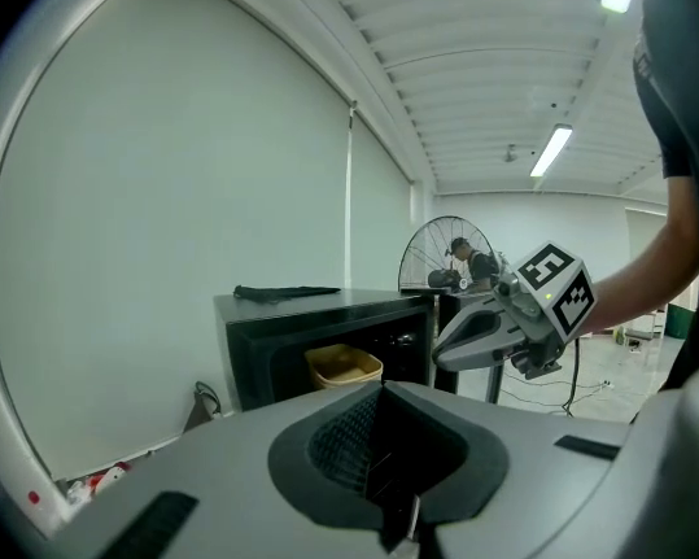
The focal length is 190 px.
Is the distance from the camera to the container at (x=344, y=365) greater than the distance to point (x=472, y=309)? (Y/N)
Y.
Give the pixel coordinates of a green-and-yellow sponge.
No green-and-yellow sponge in view.
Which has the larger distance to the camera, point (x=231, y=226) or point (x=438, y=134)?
Point (x=438, y=134).
